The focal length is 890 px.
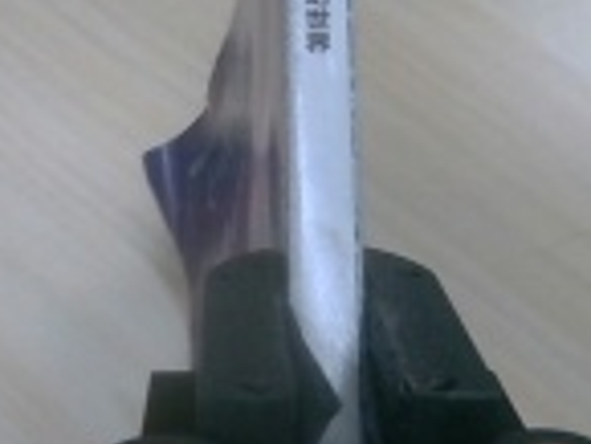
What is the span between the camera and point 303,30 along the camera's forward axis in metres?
0.10

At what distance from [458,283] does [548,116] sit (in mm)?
86

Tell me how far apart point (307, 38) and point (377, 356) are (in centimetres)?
3.5

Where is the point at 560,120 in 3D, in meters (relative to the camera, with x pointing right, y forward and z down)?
(0.104, 0.361, -0.040)

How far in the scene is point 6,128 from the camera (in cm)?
32.7

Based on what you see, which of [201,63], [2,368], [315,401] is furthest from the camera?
[201,63]

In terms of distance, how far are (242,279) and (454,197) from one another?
252 mm

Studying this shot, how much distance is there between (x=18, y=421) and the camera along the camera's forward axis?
0.908 feet

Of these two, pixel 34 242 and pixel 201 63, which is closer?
pixel 34 242

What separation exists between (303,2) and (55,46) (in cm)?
27.0

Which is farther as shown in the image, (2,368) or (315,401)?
(2,368)

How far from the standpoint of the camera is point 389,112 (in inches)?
13.86

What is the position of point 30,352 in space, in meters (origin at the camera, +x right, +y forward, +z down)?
(-0.088, 0.288, 0.044)

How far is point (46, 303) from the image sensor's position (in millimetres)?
297

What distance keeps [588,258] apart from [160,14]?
19.1cm

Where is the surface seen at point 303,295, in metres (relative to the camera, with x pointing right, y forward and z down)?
(0.001, 0.087, 0.007)

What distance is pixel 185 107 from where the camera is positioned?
0.34 meters

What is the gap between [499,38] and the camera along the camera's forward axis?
37.6 centimetres

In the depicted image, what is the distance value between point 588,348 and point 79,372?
0.577 feet

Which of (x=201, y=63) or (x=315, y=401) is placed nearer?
(x=315, y=401)

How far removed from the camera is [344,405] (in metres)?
0.08

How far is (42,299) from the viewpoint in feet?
0.98

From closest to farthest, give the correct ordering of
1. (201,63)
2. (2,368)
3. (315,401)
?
(315,401), (2,368), (201,63)
